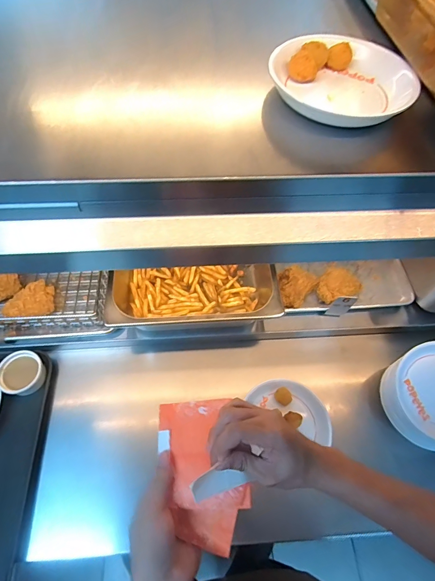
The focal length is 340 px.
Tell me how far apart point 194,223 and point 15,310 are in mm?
481

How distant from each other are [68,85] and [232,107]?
0.21 metres

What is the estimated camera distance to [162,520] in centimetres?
35.1

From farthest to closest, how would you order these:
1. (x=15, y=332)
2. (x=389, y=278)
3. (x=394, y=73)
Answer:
(x=389, y=278) → (x=15, y=332) → (x=394, y=73)

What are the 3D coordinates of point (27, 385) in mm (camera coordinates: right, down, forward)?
(-359, 179, 643)

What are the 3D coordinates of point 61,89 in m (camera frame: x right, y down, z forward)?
(-0.193, -0.248, 0.419)

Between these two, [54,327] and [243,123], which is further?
[54,327]

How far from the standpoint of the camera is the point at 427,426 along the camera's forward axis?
1.946 feet

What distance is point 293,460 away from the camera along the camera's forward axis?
344 millimetres

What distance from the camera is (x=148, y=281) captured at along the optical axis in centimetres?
73.9

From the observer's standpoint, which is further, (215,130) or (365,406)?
(365,406)

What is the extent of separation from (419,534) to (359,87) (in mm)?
507

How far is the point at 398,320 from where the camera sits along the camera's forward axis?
77.1 cm

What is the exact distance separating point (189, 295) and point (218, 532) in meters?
0.44

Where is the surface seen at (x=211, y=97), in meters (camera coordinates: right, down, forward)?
(-0.007, -0.231, 0.406)

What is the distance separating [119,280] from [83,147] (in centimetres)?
37.9

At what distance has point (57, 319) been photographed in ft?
2.16

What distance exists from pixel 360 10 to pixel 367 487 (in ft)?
2.27

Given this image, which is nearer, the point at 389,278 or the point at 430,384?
the point at 430,384

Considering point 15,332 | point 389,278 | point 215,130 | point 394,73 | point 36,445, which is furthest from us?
point 389,278

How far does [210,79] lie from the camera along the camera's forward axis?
16.80 inches

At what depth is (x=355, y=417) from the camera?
0.71 m

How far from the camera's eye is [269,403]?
669 millimetres
